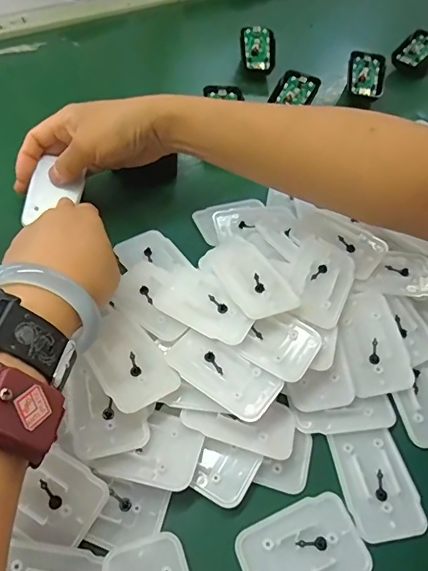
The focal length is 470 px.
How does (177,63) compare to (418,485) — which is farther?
(177,63)

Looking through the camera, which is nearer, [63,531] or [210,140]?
[63,531]

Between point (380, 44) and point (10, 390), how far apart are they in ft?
4.35

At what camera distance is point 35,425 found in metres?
0.19

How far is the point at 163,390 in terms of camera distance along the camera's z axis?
0.29 m

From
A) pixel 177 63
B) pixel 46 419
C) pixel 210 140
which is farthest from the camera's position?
pixel 177 63

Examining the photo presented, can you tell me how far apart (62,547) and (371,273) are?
266 mm

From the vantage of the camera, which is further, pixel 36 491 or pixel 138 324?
pixel 138 324

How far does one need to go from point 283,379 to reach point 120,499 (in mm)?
117

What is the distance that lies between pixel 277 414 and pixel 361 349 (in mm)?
75

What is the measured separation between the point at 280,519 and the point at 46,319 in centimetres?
17.6

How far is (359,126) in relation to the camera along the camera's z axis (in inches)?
11.53

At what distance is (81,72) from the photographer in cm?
64.2

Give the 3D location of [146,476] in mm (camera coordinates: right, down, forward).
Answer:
(-38, 106, 270)

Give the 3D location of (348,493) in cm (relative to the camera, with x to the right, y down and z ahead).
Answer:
(7.9, 12.3, 29.3)

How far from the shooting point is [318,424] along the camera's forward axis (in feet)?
1.02

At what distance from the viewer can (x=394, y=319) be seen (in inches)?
13.32

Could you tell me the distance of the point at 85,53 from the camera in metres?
0.63

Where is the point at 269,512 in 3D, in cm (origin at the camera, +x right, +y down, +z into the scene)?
(3.1, 12.9, 28.1)

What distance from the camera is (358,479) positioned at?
0.30 metres

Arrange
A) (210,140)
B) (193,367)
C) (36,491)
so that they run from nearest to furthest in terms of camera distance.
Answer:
(36,491) < (193,367) < (210,140)

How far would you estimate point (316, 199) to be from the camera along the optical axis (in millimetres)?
333

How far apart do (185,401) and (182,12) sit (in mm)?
664
